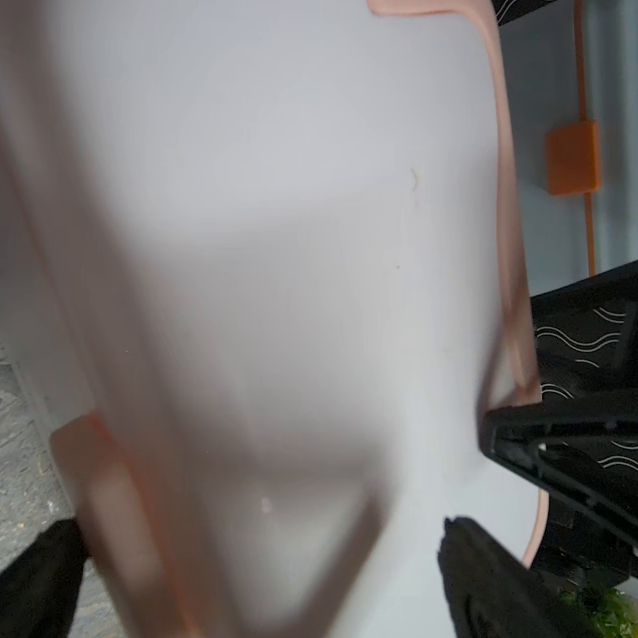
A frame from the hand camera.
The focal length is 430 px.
Q: Where does the peach latch at (121, 539) sit relative to the end effector, in its frame, along all three axes (mm)?
A: left by 30, then up by 9, then back by 5
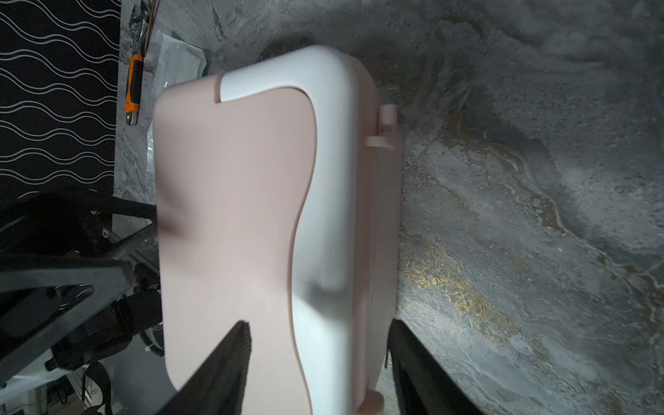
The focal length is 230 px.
Q: Where does the flat whitish packet at (175, 61) sit relative to the end effector, in its frame, along all three axes (mm)?
A: left by 236, then up by 112, then forward by 360
